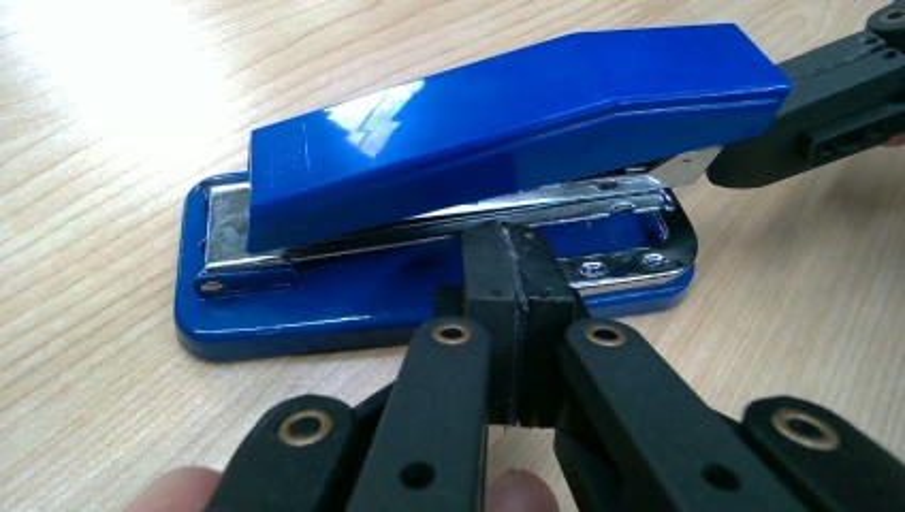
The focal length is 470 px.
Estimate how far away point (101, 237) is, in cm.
11.9
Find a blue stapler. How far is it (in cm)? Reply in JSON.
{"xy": [470, 193], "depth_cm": 8.6}
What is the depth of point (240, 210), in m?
0.11
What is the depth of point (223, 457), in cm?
9.6
